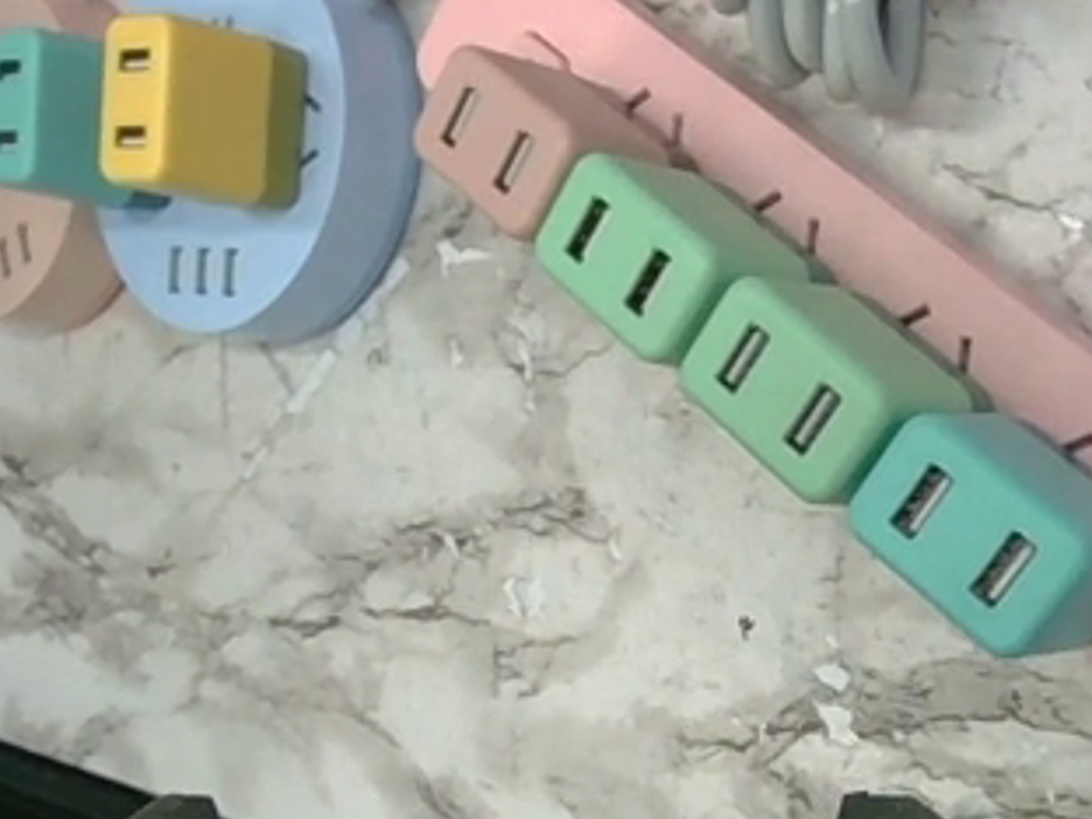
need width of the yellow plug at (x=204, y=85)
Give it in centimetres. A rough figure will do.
~5 centimetres.
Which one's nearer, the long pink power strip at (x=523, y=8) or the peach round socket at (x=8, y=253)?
The long pink power strip.
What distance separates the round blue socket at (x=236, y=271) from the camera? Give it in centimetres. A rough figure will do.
~41 centimetres.
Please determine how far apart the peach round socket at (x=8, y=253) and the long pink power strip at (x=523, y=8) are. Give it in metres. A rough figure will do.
~0.21 metres.
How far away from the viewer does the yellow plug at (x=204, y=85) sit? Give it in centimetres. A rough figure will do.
~36 centimetres.
